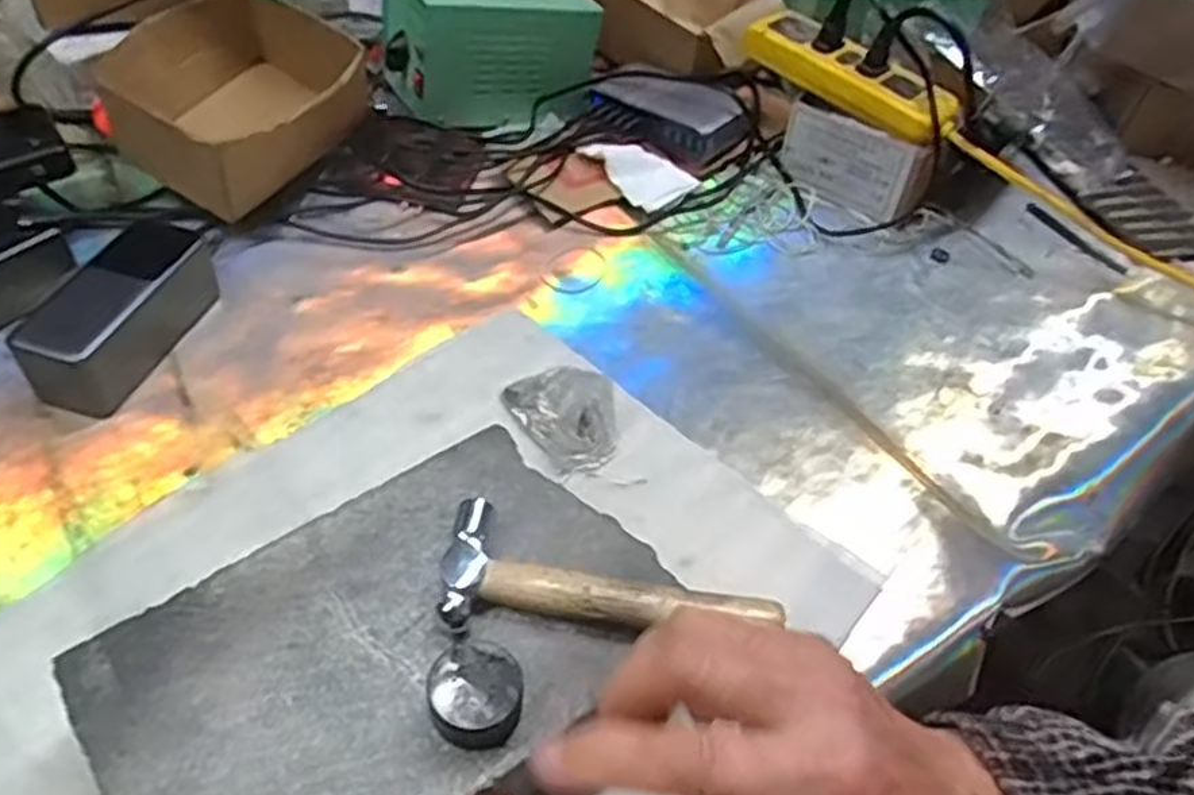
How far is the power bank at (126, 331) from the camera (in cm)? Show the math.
Edges: (36, 397), (201, 234)
Actual size ≈ 14.4 cm
Size in the image = sqrt((201 - 36)^2 + (397 - 234)^2) = 232 px
Focal length ≈ 890 px
Distance from the camera = focal length * actual size / size in the image = 890 * 14.4 / 232 = 55.2 cm
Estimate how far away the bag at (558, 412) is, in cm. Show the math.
Edges: (499, 400), (614, 400)
Actual size ≈ 7.1 cm
Size in the image = 614 - 499 = 115 px
Distance from the camera = focal length * actual size / size in the image = 890 * 7.1 / 115 = 54.9 cm
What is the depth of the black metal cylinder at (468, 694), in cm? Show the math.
Edges: (473, 641), (473, 751)
Actual size ≈ 4.5 cm
Size in the image = 751 - 641 = 110 px
Distance from the camera = focal length * actual size / size in the image = 890 * 4.5 / 110 = 36.4 cm
